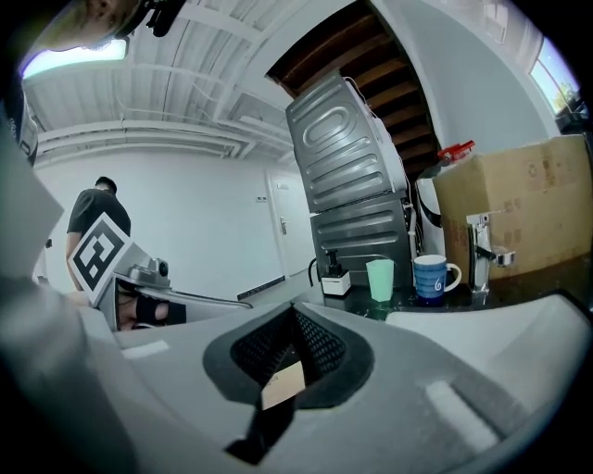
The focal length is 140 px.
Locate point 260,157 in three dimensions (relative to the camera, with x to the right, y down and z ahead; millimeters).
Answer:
(-644, -1460, 2437)

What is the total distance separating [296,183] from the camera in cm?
301.3

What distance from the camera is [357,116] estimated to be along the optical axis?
53.1 cm

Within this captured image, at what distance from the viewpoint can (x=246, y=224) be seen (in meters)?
2.070

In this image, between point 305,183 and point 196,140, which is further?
point 196,140

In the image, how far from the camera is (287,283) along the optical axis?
2264 millimetres

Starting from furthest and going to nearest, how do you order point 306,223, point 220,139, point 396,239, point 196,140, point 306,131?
point 306,223, point 220,139, point 196,140, point 306,131, point 396,239

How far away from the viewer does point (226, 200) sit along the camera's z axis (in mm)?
1892

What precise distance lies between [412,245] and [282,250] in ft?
6.858

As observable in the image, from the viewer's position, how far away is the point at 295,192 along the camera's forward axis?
9.650ft

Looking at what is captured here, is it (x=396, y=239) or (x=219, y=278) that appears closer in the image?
(x=396, y=239)

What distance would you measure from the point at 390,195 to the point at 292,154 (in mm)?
2509

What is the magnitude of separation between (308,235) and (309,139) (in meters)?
2.345

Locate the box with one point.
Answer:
[283, 384]

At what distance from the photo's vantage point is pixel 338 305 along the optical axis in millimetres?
331

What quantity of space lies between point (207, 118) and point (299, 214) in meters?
2.321

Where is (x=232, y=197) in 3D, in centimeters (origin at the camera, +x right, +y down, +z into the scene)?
(-93.6, -54.8, 195.8)

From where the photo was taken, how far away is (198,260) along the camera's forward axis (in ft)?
4.992
